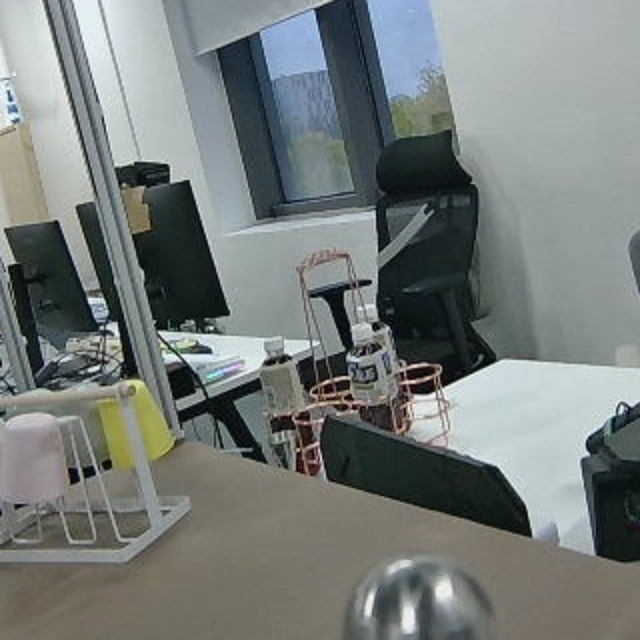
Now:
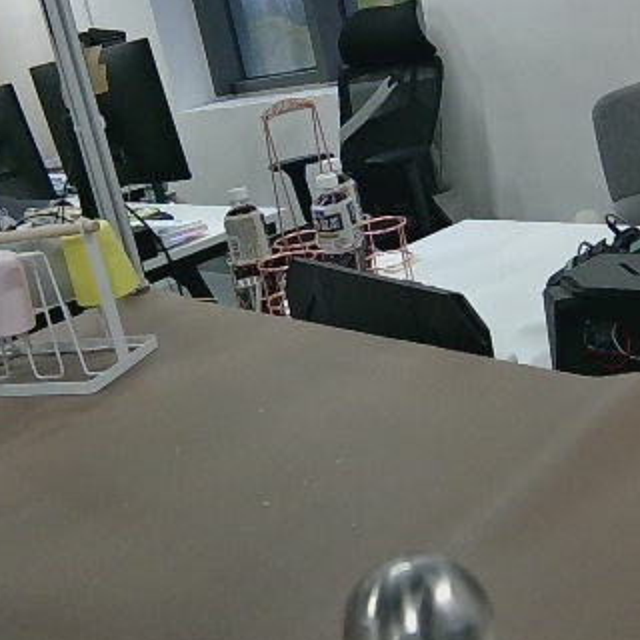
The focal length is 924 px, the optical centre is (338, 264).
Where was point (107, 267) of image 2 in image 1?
[141, 429]
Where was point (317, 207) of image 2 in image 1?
[352, 357]
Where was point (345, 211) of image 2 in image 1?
[380, 361]
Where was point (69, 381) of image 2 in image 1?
[100, 547]
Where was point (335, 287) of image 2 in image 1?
[369, 449]
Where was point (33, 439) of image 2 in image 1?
[62, 615]
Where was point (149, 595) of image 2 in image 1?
out of view
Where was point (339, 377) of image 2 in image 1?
[372, 554]
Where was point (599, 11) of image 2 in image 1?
[632, 141]
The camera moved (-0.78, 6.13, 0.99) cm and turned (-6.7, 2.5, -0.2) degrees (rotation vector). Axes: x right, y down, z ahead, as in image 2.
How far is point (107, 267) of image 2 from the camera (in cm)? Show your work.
Same point in image 1: (141, 429)
Lens distortion: small
Corrected for the turn = (141, 429) rotated by (6.7, -2.5, 0.2) degrees = (101, 320)
Shift in y = 320 - 267 = 53 px
Pixels from centre = 320 - 264 = 56 px
Depth = (focal length * move down - pixels from centre * move ahead) / shift = (924 * 6.13 - 56 * 0.99) / 53 = (5664.12 - 55.44) / 53 = 5608.68 / 53 = 105.8 cm
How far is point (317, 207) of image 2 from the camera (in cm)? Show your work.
Same point in image 1: (352, 357)
Lens distortion: small
Corrected for the turn = (352, 357) rotated by (6.7, -2.5, 0.2) degrees = (312, 249)
Shift in y = 249 - 207 = 42 px
Pixels from centre = 249 - 264 = -15 px
Depth = (focal length * move down - pixels from centre * move ahead) / shift = (924 * 6.13 - (-15) * 0.99) / 42 = (5664.12 - (-14.85)) / 42 = 5678.97 / 42 = 135.2 cm
